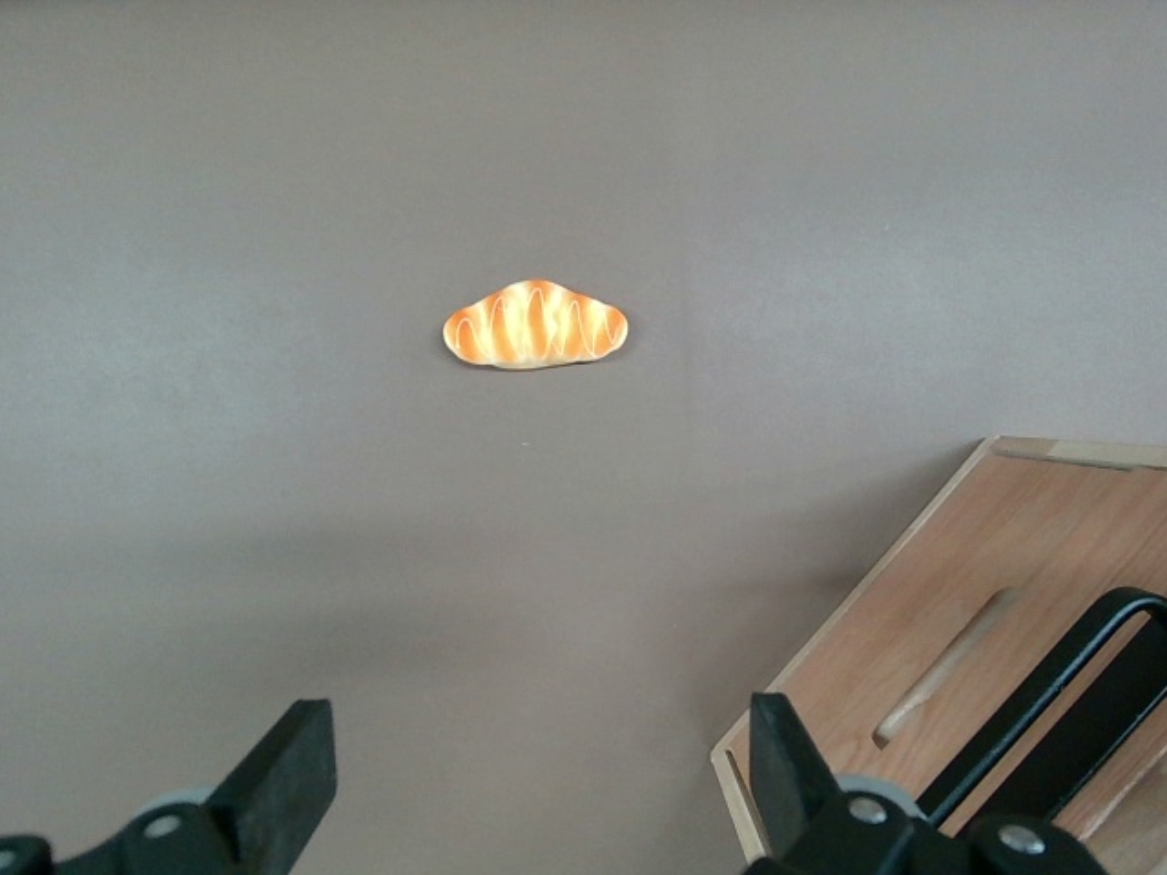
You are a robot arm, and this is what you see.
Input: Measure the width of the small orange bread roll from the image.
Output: Around 2.4 inches, I'd say.
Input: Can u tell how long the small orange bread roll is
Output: Maybe 5.1 inches.
